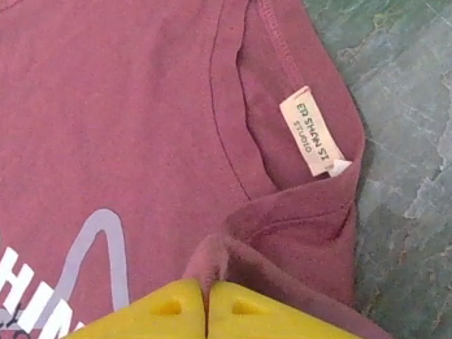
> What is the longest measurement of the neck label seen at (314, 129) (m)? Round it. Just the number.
0.05
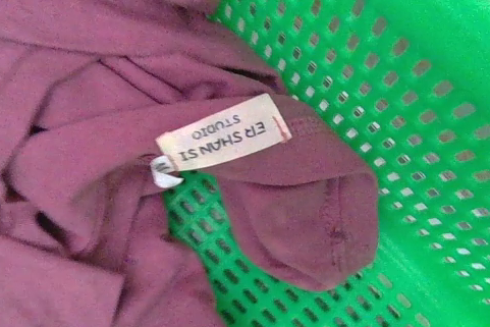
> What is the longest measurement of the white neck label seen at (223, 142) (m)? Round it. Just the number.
0.04
